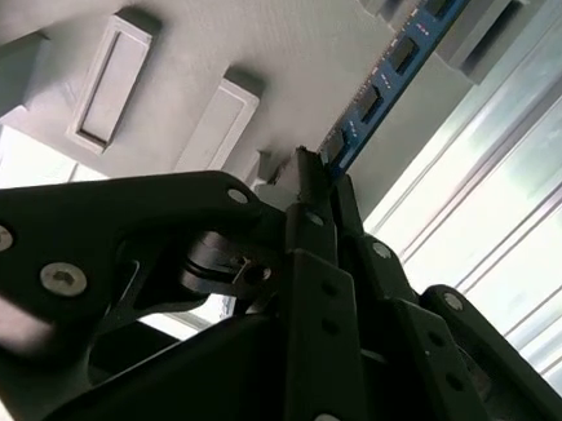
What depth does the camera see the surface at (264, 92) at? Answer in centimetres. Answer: Estimated at 21.5 cm.
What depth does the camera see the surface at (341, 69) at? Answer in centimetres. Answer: Estimated at 20.9 cm.
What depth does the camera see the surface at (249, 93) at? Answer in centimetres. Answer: Estimated at 20.4 cm.
